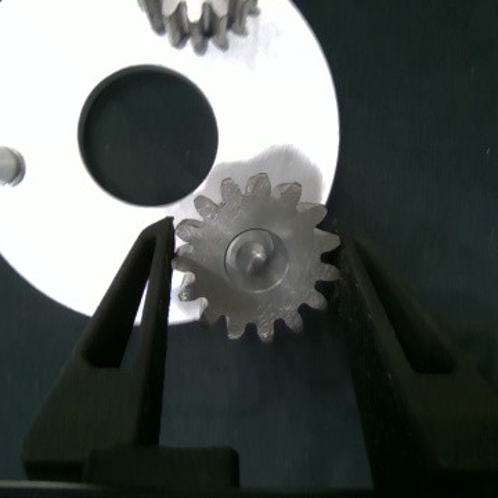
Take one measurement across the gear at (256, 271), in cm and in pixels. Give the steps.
True size ~ 3.9 cm
Endpoints: (256, 174), (256, 328)
Size in pixels = 328 - 174 = 154 px
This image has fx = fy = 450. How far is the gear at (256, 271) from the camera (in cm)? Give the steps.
Distance from the camera = focal length * true size / size in pixels = 450 * 3.9 / 154 = 11.4 cm
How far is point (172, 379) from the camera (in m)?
0.178
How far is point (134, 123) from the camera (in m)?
0.165
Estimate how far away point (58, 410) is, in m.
0.069
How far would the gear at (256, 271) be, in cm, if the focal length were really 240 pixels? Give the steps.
Distance from the camera = focal length * true size / size in pixels = 240 * 3.9 / 154 = 6.1 cm
